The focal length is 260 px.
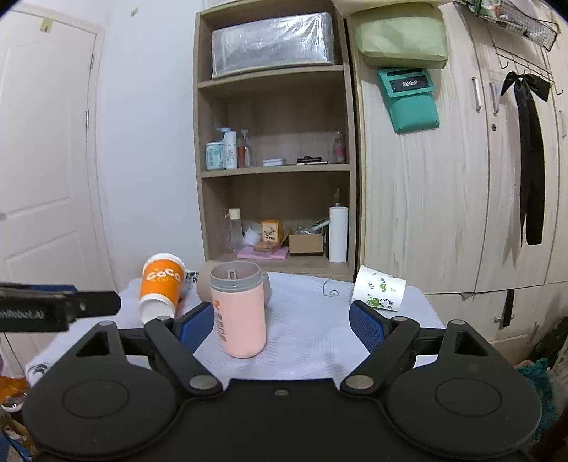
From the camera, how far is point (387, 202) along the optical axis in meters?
0.642

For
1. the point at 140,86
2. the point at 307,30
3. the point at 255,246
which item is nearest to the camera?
the point at 307,30

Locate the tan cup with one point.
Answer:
(205,280)

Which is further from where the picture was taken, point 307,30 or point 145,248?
point 145,248

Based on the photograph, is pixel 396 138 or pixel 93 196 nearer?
pixel 396 138

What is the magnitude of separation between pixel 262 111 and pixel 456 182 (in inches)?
29.32

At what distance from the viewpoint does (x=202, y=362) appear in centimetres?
29.7

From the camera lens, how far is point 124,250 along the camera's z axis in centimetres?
135.9

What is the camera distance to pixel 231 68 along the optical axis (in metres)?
0.655

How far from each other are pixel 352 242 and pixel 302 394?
0.745 m

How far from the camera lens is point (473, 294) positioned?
0.654 m

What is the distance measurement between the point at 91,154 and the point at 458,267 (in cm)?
175.0

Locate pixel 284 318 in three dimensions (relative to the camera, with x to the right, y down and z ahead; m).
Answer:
(0.005, 0.108, 0.394)

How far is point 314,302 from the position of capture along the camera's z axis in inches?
17.11

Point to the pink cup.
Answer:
(239,308)

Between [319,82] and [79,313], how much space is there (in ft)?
2.870

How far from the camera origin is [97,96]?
1.085 meters

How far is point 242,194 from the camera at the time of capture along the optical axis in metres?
1.055

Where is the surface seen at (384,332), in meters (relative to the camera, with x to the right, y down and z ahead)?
(0.040, 0.033, 0.094)
